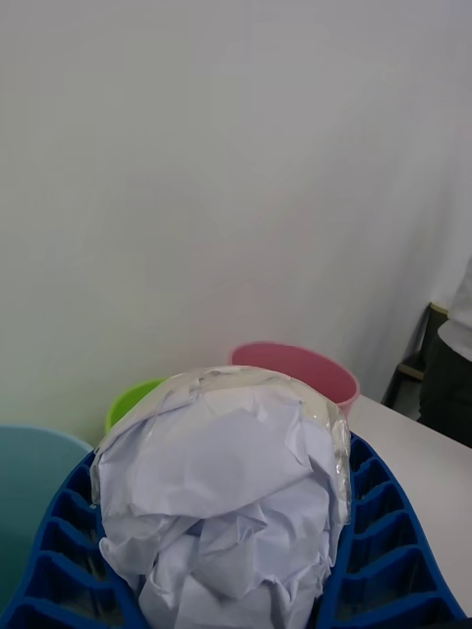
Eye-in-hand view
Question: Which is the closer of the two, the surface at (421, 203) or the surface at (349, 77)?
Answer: the surface at (349, 77)

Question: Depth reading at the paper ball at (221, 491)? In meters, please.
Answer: about 0.079 meters

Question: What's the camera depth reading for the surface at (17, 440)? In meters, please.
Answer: about 0.302 meters

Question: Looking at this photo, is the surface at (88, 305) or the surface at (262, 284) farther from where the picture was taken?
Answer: the surface at (262, 284)

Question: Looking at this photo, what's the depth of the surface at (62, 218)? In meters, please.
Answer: about 0.348 meters

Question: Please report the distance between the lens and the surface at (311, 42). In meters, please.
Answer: about 0.506 meters

